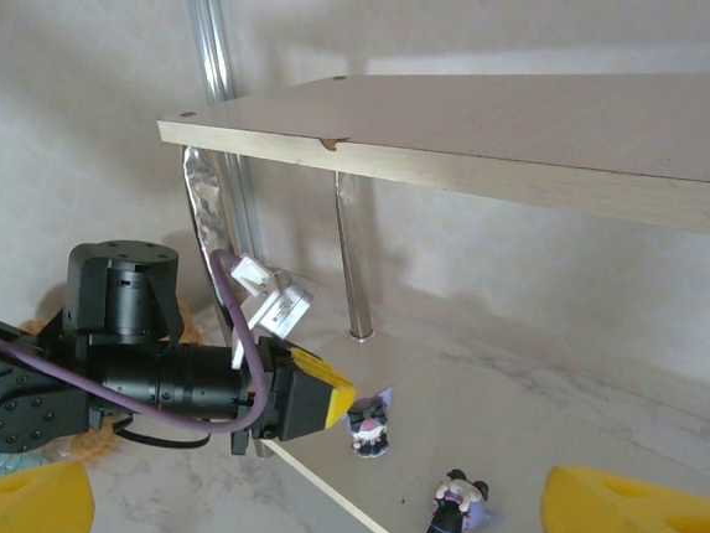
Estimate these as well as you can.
From the camera's view, which side of the gripper is the figurine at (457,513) on, left or right?

right

If the right half of the photo were blacked out, could you still see the part of the top board at (606,145)?

no

Turning the image 90 degrees clockwise, in which half would the top board at (606,145) land, top or bottom?

bottom

